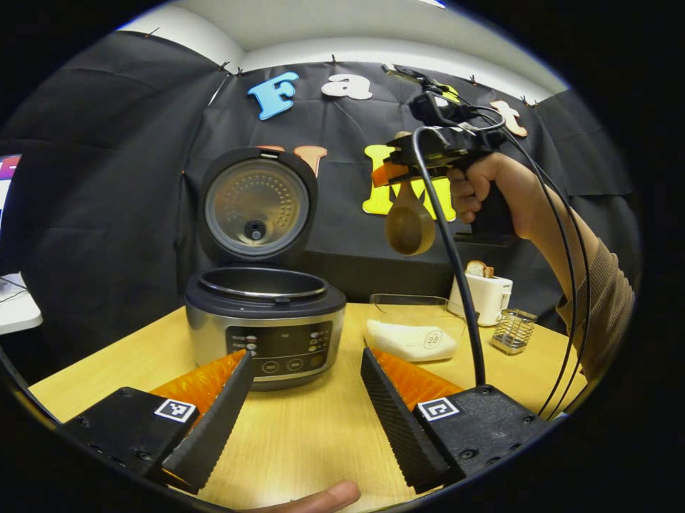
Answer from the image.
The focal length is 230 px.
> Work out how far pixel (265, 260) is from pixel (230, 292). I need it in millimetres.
189 mm
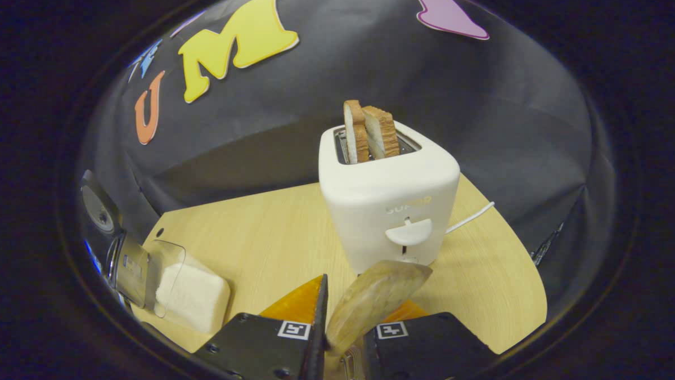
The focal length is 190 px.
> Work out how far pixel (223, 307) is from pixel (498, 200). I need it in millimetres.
651 mm
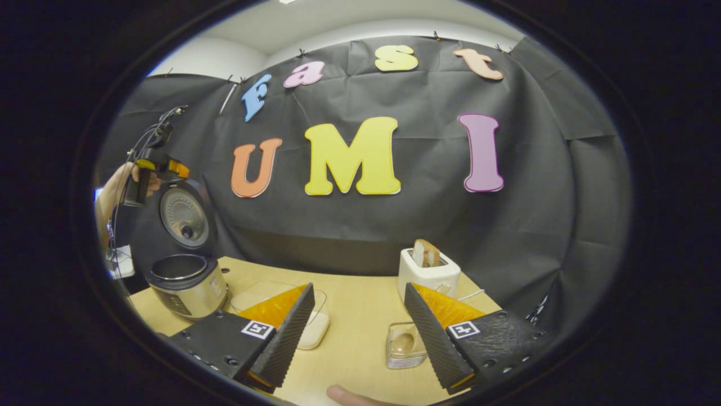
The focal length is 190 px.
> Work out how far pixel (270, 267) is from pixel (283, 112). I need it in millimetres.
815 mm
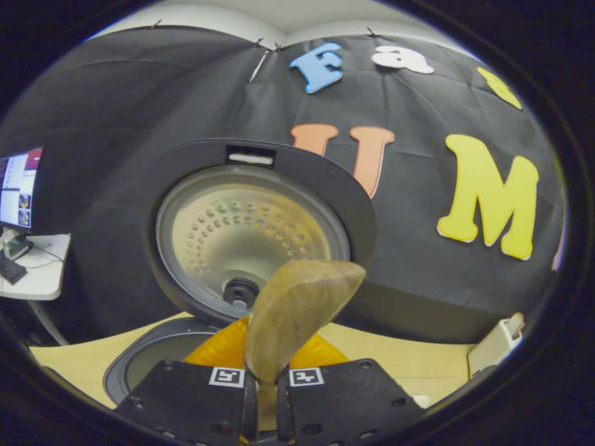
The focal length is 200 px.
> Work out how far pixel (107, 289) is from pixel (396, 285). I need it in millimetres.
1154 mm
